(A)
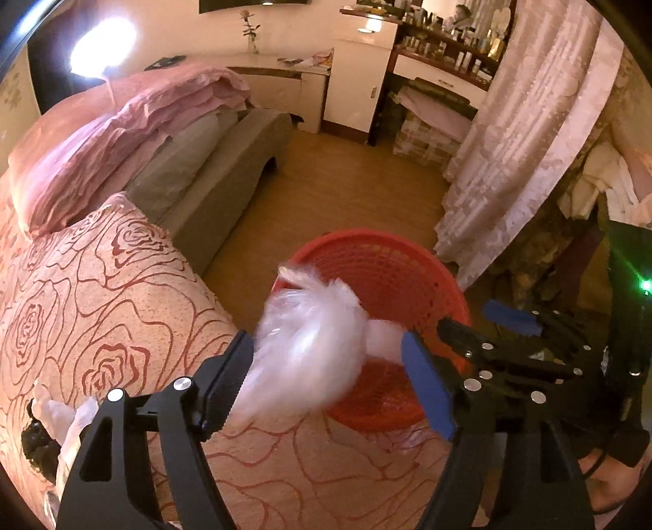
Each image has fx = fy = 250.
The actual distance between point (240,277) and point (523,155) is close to 94.9 cm.
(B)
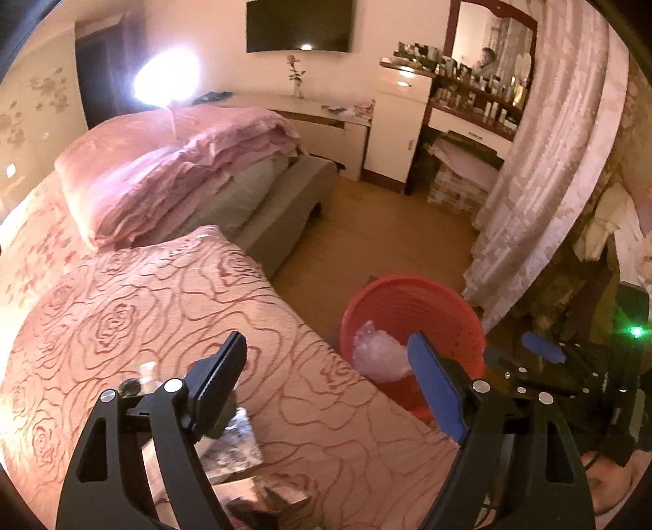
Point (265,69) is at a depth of 156.4 cm.
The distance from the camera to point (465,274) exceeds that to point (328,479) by 85.2 cm.
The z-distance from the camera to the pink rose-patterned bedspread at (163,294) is 25.6 cm.
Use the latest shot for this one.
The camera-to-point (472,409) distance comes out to 6.3 cm.
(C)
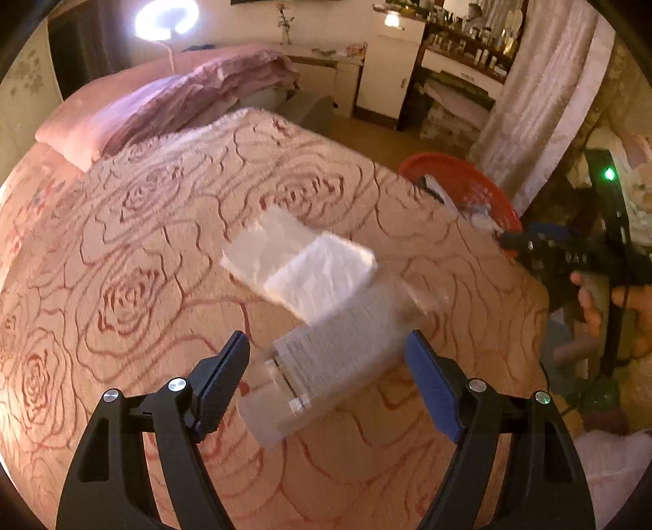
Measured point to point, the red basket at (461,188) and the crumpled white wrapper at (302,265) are 34.9 cm apart.
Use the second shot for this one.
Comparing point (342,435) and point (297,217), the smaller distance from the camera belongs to point (342,435).
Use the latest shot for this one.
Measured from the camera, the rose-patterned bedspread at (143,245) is 16.2 cm away.
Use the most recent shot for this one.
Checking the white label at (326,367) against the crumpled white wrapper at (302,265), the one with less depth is the white label.
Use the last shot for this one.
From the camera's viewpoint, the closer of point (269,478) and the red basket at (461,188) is point (269,478).
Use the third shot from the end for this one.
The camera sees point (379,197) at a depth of 110.5 cm.
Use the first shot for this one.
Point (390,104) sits 120.1 cm from the camera.
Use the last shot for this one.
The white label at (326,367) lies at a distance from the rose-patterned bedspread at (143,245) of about 16.8 cm.
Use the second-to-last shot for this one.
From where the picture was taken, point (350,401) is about 20.2 cm away.
